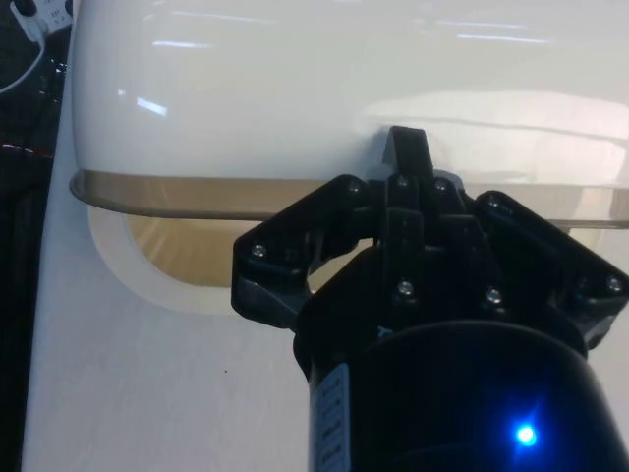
Does the box at <186, 246> lie beyond 9 inches of the camera? Format: JSON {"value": true}
Say the depth of point <430, 19>. Answer in inches. Format: JSON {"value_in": 9.9}
the depth at point <244, 434> (inches)? Format: JSON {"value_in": 24.0}
What's farther from the viewpoint: point <141, 96> or point <225, 301>? Format: JSON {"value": "point <225, 301>"}
